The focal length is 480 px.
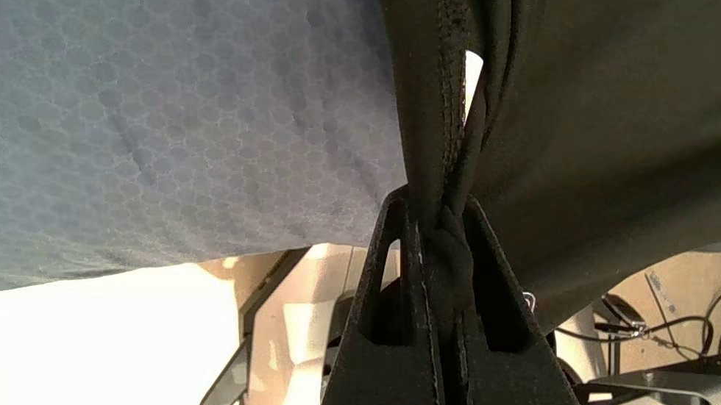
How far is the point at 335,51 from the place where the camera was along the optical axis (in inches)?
6.91

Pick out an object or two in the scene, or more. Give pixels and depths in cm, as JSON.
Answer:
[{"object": "garment", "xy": [650, 93], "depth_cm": 19.8}]

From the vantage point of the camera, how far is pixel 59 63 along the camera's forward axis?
0.159 meters

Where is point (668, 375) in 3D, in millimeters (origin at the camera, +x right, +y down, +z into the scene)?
(267, 150, 392)

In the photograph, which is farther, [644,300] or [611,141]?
[644,300]

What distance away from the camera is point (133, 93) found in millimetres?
168

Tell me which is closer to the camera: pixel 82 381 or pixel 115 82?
pixel 115 82

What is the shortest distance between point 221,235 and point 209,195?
0.030 metres

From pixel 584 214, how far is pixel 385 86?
4.24 inches

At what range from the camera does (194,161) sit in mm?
185

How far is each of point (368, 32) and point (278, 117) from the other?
4.5 cm

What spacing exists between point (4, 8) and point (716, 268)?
113.5 cm

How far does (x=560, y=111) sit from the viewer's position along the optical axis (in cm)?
19.5

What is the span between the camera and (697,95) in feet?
0.662

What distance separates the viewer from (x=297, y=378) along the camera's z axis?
53.0cm

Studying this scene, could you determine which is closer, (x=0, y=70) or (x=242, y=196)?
(x=0, y=70)

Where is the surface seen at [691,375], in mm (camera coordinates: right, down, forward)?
(281, 147, 383)

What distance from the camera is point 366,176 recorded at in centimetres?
20.5
